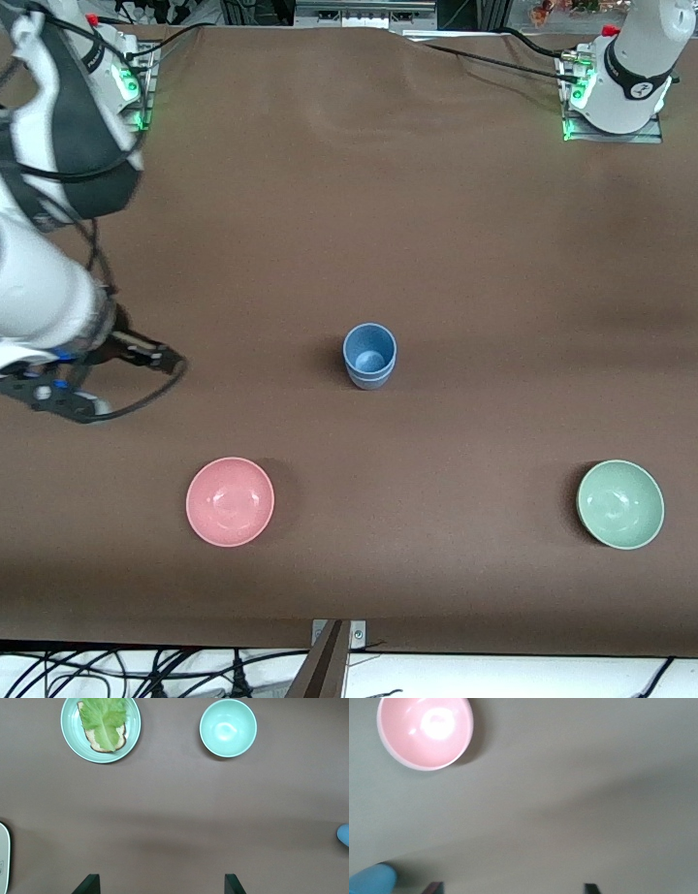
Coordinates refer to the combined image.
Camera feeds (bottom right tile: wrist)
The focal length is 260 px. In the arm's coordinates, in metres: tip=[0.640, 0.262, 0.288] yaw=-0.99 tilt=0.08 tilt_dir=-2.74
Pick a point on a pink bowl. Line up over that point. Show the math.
Pink bowl: pixel (425, 720)
Going straight down, the gripper lands at: (527, 799)
Offset right in the image ~ -0.159 m
Offset up in the image ~ 0.134 m
Image right, in the arm's axes = (cos(yaw), sin(yaw)) = (cos(-0.99), sin(-0.99)) = (0.549, -0.836)
Image up, in the arm's axes = (-sin(yaw), cos(yaw)) = (0.836, 0.549)
Move = offset right * image right + offset up * image up = -0.159 * (0.549, -0.836) + 0.134 * (0.836, 0.549) = (0.025, 0.206) m
Target = tip + move = (0.640, 0.262) + (0.025, 0.206) = (0.665, 0.468) m
Distance to move = sqrt(0.025**2 + 0.206**2) = 0.208 m
Already lined up (within 0.02 m)? 0.208 >= 0.02, so no
